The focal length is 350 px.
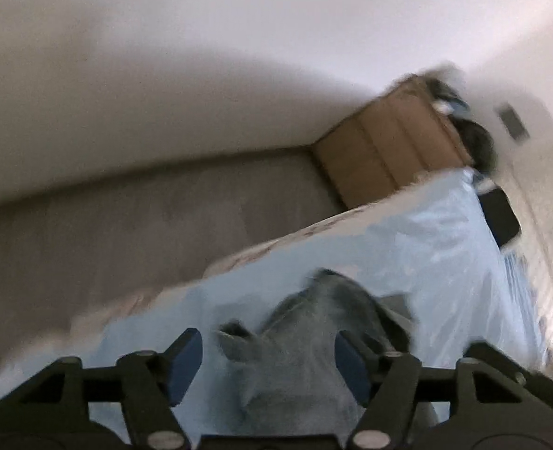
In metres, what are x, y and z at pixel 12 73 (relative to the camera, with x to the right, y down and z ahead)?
(-0.364, -0.225, 0.350)

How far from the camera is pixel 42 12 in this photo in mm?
292

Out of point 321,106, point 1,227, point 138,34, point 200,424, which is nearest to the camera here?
point 200,424

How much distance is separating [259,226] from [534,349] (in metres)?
1.274

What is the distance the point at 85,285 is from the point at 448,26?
3.965 ft

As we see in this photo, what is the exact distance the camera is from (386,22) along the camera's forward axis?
71.0 centimetres

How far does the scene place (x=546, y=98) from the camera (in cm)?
111.3

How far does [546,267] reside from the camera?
1.175 meters

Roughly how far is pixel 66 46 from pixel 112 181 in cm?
53.8

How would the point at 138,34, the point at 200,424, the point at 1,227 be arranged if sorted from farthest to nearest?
the point at 1,227 → the point at 138,34 → the point at 200,424

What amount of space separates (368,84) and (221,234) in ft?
2.242

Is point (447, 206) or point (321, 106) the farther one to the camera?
point (321, 106)

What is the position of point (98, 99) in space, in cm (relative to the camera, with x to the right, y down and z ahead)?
(-31.6, -23.2, 54.0)

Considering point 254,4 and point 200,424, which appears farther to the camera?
point 254,4

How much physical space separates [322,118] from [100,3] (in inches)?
37.80

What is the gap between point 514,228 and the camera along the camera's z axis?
43.30 inches

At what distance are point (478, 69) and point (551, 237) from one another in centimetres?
80.7

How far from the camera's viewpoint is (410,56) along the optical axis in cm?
95.8

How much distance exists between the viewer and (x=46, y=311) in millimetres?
634

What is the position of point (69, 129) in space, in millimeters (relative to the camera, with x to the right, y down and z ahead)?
(-395, -193, 569)

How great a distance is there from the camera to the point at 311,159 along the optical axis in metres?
1.511

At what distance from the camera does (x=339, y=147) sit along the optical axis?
1380 millimetres

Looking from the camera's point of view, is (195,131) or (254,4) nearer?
(254,4)
